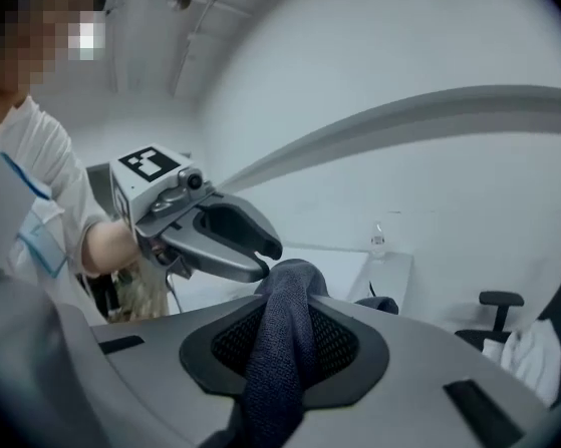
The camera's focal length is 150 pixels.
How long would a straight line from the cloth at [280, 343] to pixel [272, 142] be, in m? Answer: Best guess: 1.148 metres.
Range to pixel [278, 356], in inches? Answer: It's about 2.5 inches away.
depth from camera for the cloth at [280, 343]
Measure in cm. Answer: I'd estimate 6.9 centimetres.
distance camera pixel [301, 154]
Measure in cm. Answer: Pixel [301, 154] sits about 103.7 centimetres away.
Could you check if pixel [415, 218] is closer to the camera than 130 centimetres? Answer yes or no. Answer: Yes
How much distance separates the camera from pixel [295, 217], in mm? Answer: I'd estimate 1236 millimetres.
